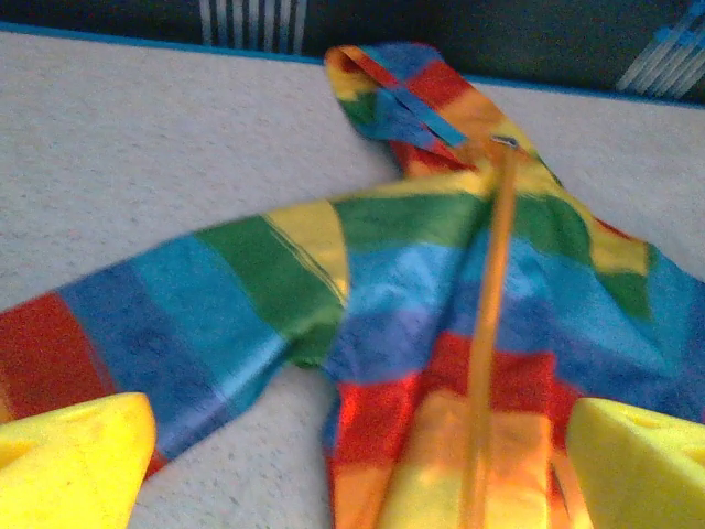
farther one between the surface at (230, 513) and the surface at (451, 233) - The surface at (451, 233)
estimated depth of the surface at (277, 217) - 369 millimeters
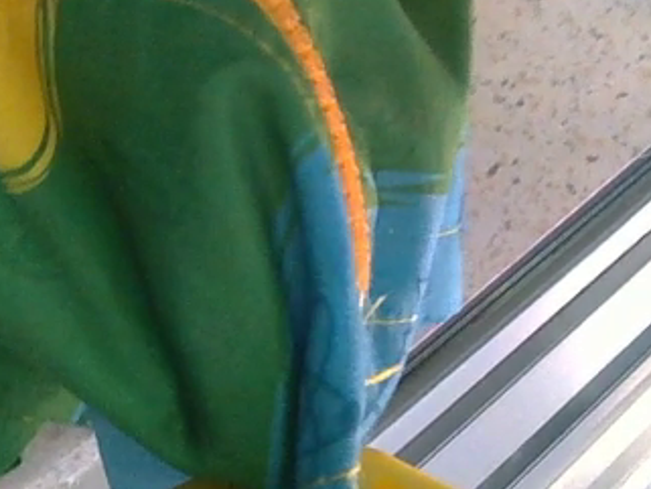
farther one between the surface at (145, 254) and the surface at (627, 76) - The surface at (627, 76)
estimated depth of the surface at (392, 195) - 120 millimeters
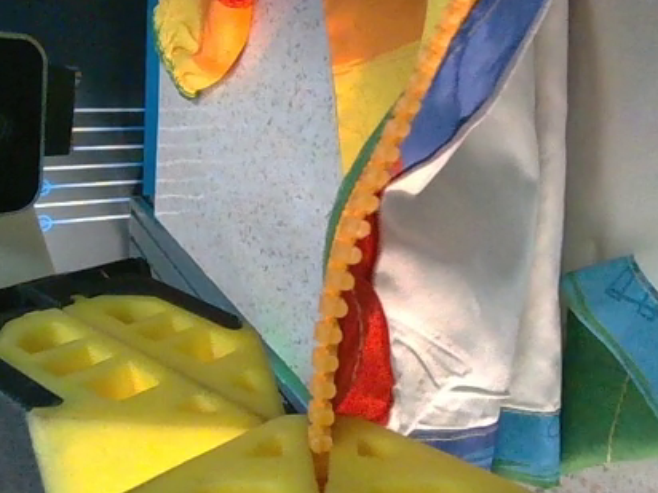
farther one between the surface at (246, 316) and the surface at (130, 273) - The surface at (246, 316)
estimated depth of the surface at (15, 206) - 150 millimeters
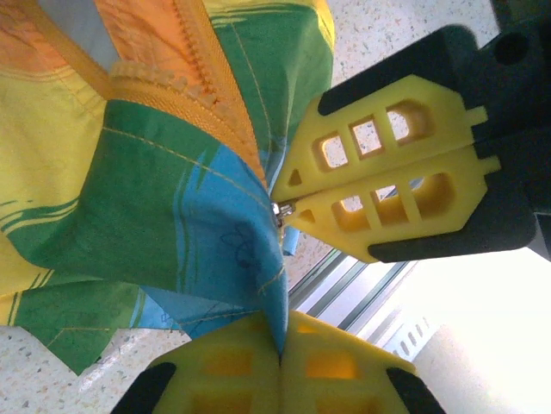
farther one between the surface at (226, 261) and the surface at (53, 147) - The surface at (53, 147)
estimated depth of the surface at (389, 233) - 91 millimeters
